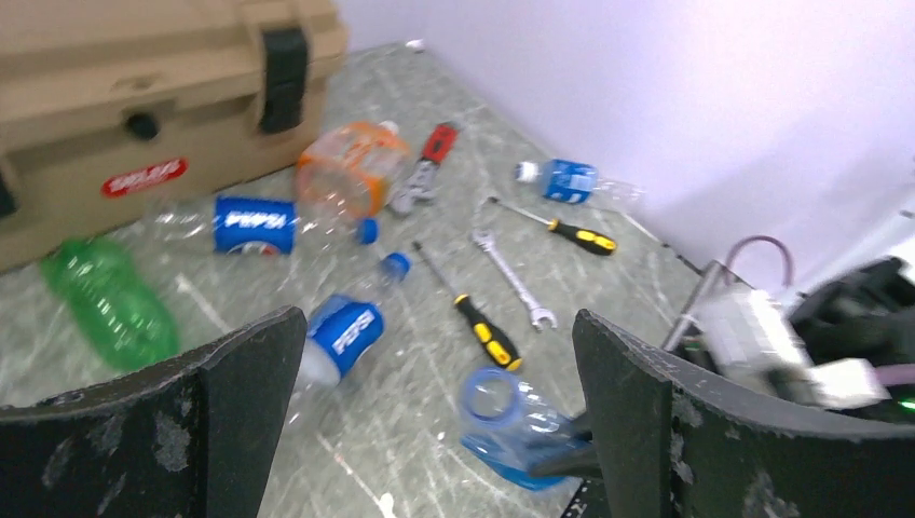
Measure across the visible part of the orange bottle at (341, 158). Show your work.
Physical size ≈ 11.2 cm
Opposite edges: (307, 148), (396, 176)
Size in pixels = sqrt((396 - 307)^2 + (176 - 148)^2) = 93 px
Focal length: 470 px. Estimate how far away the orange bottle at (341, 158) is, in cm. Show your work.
Distance from the camera = focal length * physical size / size in pixels = 470 * 11.2 / 93 = 56.6 cm
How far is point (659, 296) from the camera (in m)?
0.688
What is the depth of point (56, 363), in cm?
38.4
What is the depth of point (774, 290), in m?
0.747
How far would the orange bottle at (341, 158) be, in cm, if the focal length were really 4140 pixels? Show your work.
Distance from the camera = focal length * physical size / size in pixels = 4140 * 11.2 / 93 = 498.6 cm
